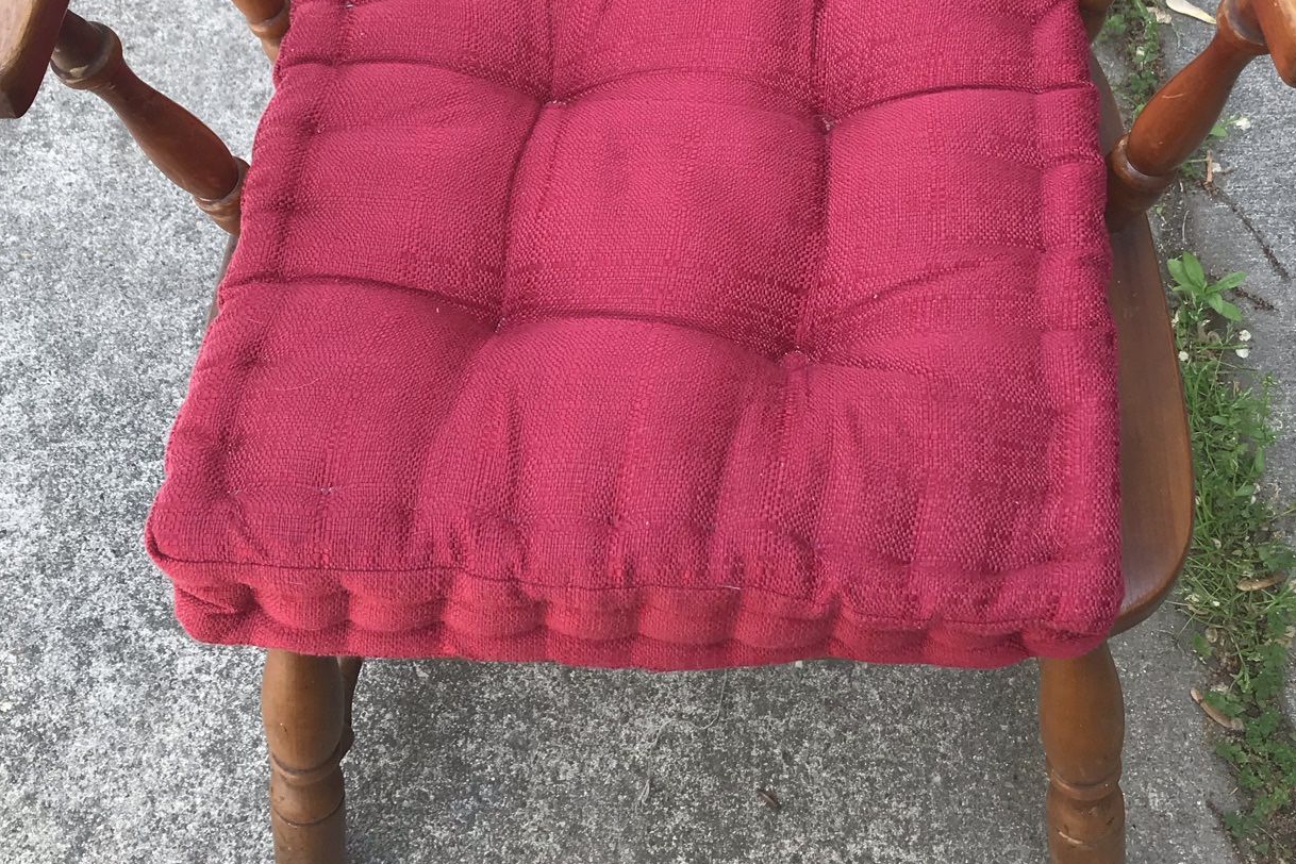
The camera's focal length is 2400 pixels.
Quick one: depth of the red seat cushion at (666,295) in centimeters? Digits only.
104.1

